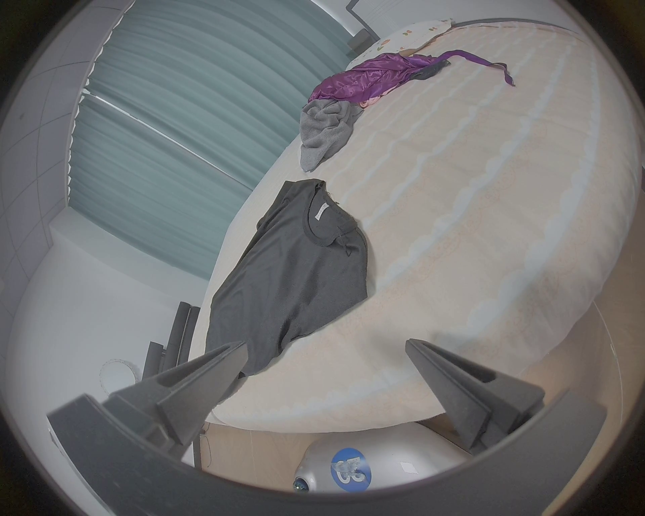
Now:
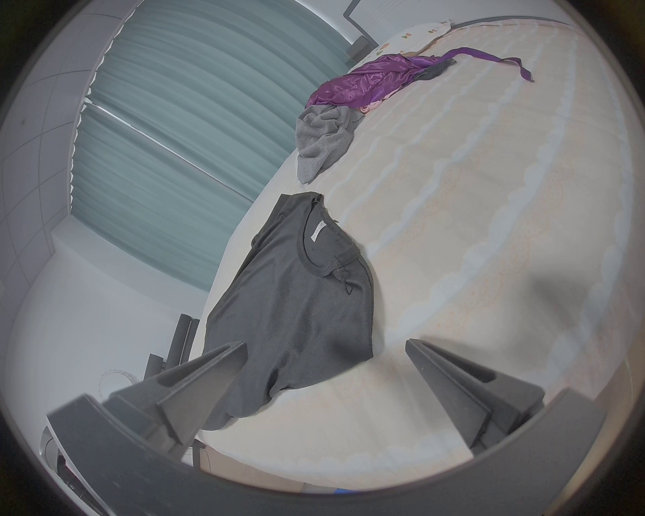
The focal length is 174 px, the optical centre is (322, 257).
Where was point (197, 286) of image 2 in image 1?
[196, 274]
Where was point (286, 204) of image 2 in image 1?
[290, 189]
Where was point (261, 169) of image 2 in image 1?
[261, 158]
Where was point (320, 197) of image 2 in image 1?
[323, 183]
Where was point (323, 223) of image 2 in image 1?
[325, 204]
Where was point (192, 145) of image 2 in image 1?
[192, 133]
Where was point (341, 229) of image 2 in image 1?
[341, 209]
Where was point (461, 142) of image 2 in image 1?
[441, 139]
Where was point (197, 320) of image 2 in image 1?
[197, 308]
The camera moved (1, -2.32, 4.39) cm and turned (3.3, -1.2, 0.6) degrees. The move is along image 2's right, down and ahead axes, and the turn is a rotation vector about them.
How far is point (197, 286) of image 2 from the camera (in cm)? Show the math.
Same point in image 1: (196, 274)
Lens distortion: too large to triangulate
Estimated depth ≈ 221.2 cm
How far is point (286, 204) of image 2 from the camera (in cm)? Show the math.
Same point in image 1: (290, 189)
Lens distortion: small
With the camera's turn undone = (290, 189) rotated by (-3.3, 1.2, -0.6) degrees = (294, 201)
Disparity in x = 294 − 286 = 8 px, too small to triangulate
Estimated depth ≈ 38.7 cm
